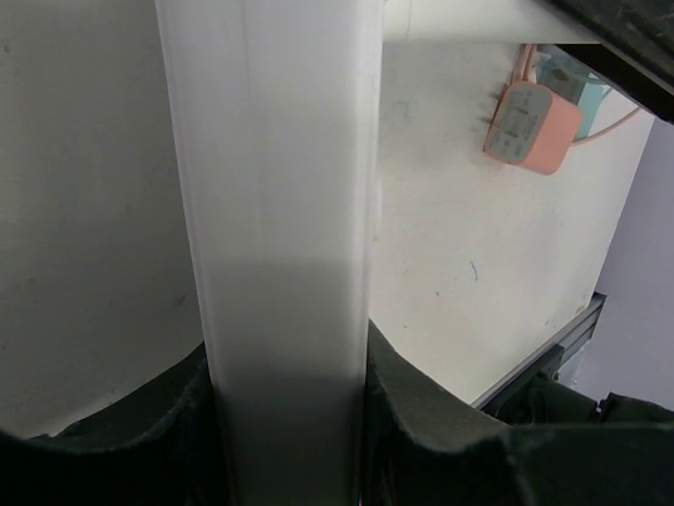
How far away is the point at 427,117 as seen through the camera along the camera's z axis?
0.214 m

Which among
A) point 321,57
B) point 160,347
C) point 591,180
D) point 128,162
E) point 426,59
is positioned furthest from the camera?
point 591,180

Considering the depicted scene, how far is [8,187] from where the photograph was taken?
0.336 feet

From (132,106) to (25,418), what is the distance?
0.084m

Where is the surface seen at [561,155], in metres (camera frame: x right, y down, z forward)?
(0.123, -0.054, 0.268)

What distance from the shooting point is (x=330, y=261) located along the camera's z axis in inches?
3.11

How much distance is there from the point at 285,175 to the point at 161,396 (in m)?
0.047

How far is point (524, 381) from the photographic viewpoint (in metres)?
0.490

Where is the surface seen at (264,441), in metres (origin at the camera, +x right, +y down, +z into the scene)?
(-0.014, 0.036, 0.095)

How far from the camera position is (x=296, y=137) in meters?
0.069

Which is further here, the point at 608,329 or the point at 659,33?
the point at 608,329

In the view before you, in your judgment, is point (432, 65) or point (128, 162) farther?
point (432, 65)

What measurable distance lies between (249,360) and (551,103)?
218 mm

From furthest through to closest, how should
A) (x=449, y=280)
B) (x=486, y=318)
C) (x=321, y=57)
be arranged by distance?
(x=486, y=318) → (x=449, y=280) → (x=321, y=57)

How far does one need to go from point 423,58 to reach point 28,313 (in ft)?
0.545

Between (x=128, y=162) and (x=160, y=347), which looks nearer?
(x=128, y=162)

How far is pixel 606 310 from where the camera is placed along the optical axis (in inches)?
28.87

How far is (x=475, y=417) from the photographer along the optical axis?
76 mm

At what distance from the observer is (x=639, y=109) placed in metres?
0.508

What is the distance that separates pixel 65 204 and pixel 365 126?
0.080m

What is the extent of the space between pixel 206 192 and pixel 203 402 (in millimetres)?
42

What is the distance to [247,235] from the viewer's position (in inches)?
2.96

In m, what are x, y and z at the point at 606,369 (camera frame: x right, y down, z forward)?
(0.409, 0.177, 0.749)
